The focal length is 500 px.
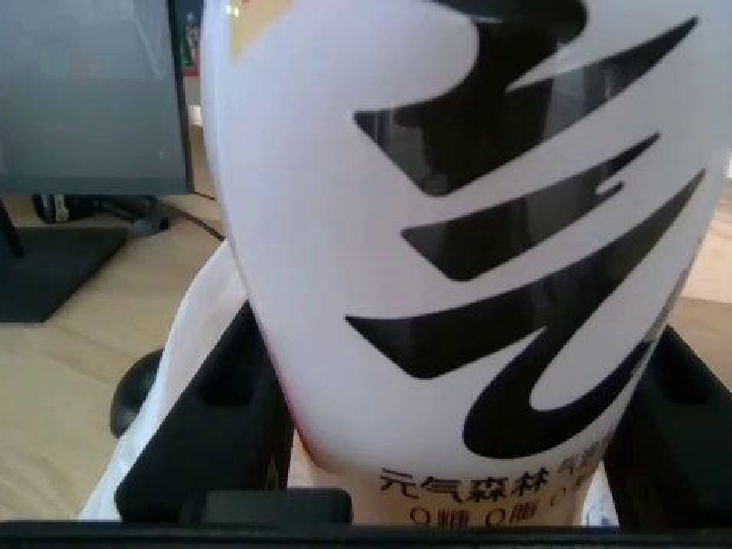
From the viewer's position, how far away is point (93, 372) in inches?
16.26

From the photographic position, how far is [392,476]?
3.00 inches

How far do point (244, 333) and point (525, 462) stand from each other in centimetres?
5.5

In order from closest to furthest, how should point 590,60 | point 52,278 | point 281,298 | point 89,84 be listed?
point 590,60 → point 281,298 → point 89,84 → point 52,278

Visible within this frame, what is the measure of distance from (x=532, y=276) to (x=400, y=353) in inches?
0.74

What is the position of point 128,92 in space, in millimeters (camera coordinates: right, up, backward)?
(-194, 150, -423)

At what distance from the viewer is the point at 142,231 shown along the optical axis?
1.942 feet

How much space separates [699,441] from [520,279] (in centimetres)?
4.0

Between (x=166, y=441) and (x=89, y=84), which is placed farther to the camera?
(x=89, y=84)

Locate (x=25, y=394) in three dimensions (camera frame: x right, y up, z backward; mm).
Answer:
(-260, -92, -400)

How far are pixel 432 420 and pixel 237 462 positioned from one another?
0.028 m

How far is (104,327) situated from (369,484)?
44.9 centimetres

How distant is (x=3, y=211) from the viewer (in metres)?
0.534

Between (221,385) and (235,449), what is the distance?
15mm

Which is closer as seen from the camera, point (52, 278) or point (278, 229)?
point (278, 229)

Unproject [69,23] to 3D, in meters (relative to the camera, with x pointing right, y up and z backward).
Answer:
(-0.237, 0.201, -0.414)

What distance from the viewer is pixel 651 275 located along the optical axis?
0.059 meters

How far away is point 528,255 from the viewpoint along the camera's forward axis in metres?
0.054

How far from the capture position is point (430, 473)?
0.074m

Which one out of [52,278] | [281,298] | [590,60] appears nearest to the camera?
[590,60]

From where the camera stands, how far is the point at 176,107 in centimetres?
42.3

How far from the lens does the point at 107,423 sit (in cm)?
37.0

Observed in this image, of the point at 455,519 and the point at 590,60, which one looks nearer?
the point at 590,60
